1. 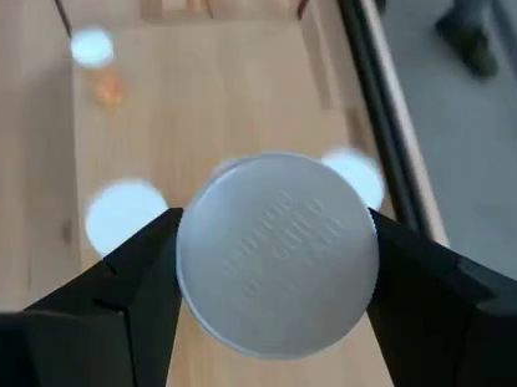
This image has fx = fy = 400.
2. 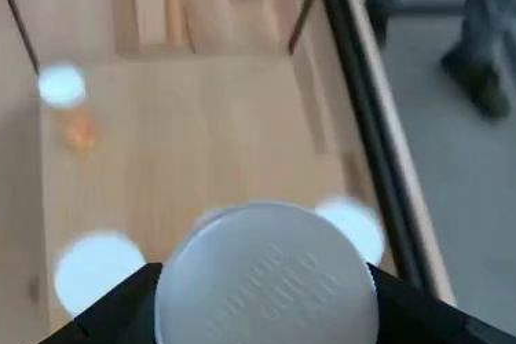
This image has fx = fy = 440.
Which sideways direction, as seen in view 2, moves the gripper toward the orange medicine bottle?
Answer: left
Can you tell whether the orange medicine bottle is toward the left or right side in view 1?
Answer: left
